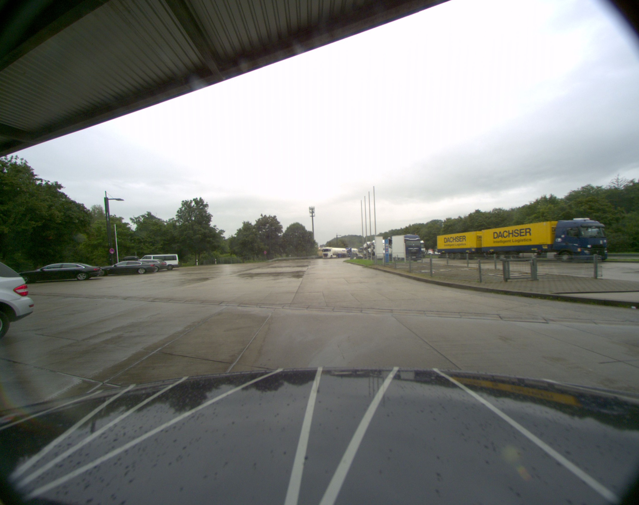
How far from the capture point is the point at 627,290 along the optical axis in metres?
7.16

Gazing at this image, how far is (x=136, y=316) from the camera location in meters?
6.52

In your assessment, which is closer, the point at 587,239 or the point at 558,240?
the point at 587,239

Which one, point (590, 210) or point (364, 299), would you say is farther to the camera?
point (590, 210)

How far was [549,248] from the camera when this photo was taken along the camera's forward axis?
21797 mm

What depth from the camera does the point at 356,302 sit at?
735 centimetres

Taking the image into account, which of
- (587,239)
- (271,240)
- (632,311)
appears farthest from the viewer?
(271,240)

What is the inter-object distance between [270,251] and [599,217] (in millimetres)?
61531

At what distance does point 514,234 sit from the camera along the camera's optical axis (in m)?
25.2

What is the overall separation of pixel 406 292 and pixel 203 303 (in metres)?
7.66

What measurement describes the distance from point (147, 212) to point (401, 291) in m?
92.1

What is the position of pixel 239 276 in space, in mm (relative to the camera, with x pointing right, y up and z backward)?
(-6518, -1687, -18038)

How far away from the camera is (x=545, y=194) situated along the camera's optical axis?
3953cm

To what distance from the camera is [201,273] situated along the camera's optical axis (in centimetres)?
2244

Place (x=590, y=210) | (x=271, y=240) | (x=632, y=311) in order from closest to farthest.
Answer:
(x=632, y=311), (x=590, y=210), (x=271, y=240)

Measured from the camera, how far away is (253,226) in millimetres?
61148

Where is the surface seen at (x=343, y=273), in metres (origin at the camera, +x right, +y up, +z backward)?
(1.75, -1.43, -17.57)

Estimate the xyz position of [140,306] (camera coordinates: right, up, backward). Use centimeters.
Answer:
(-629, -180, -782)

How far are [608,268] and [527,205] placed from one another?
31858 mm

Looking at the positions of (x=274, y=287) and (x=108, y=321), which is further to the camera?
(x=274, y=287)

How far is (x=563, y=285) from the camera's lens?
837cm

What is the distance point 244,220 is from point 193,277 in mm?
40610

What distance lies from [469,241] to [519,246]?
23.1 ft
